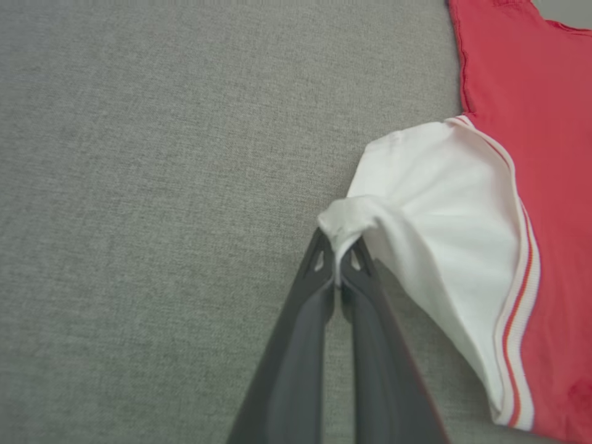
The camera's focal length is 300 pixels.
Comparing point (128, 239) and point (541, 79), the smaller distance from the camera belongs to point (128, 239).
The vector from point (430, 187) to point (519, 387) has a length of 9.5 cm.
Point (450, 205) is at a depth of 13.9 cm.
Relative to the camera, point (519, 387) sits at a depth of 11.6 cm.
The image puts point (71, 271) at a depth of 12.6 cm.
In camera coordinates, point (411, 313) has a depth of 13.5 cm.
Looking through the camera, point (430, 187) is about 14.4 cm away.
Point (71, 271) and point (541, 79) sit about 34.6 cm from each other.
